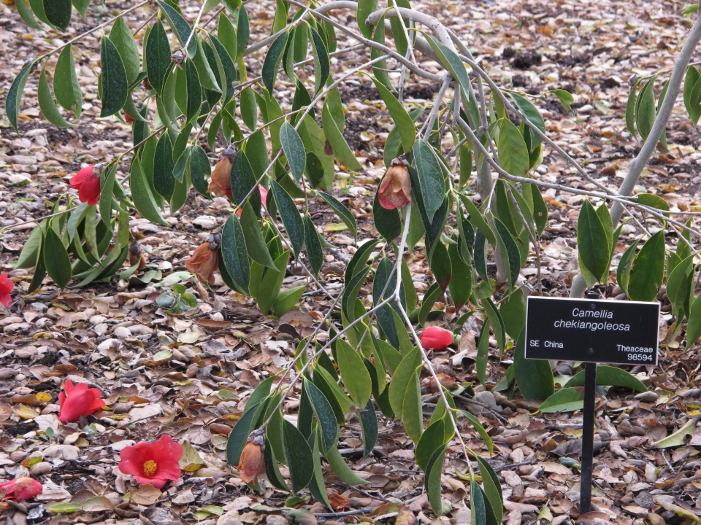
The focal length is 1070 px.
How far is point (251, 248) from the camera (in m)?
1.17
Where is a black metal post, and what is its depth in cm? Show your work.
Pixel: (588, 438)
Edges: (583, 512), (591, 362)
Apparent span = √((591 − 583)² + (512 − 362)²) = 150 px
True span ≈ 18.6 cm
Depth = focal length × true span / apparent span = 1070 × 18.6 / 150 = 132.7 cm
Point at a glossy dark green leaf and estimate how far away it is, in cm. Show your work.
Pixel: (592, 242)
Edges: (585, 200), (599, 280)
Apparent span = √((599 − 585)² + (280 − 200)²) = 81 px
True span ≈ 9.8 cm
Depth = focal length × true span / apparent span = 1070 × 9.8 / 81 = 129.5 cm
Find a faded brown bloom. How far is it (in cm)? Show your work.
Pixel: (223, 173)
Edges: (217, 196), (231, 144)
Apparent span = √((231 − 217)² + (196 − 144)²) = 54 px
True span ≈ 6.2 cm
Depth = focal length × true span / apparent span = 1070 × 6.2 / 54 = 122.9 cm
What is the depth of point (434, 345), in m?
1.66
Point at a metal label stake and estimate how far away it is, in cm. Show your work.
Pixel: (591, 348)
Edges: (586, 512), (591, 293)
Apparent span = √((591 − 586)² + (512 − 293)²) = 219 px
True span ≈ 26.6 cm
Depth = focal length × true span / apparent span = 1070 × 26.6 / 219 = 130.0 cm
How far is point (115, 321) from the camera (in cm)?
176.0
